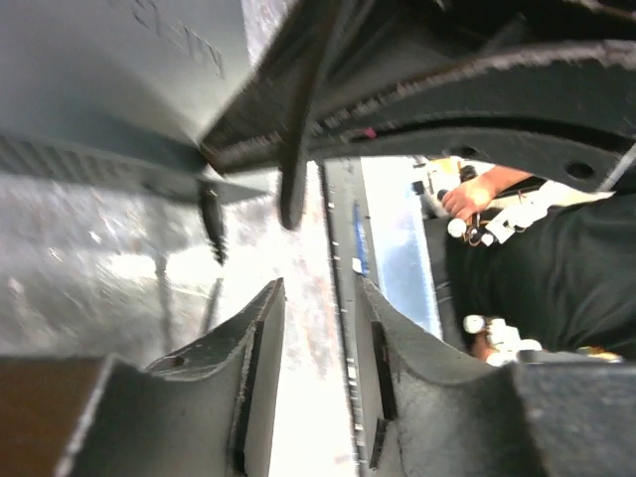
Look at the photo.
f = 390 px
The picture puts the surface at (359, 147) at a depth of 0.12 m.
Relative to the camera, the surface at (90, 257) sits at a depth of 0.11 m.
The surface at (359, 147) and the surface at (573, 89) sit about 0.06 m from each other.
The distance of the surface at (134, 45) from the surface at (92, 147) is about 0.04 m.
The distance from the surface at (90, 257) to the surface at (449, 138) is 0.11 m.
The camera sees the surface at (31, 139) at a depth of 0.08 m.
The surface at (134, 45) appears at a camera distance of 0.11 m.
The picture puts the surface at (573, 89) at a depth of 0.09 m.
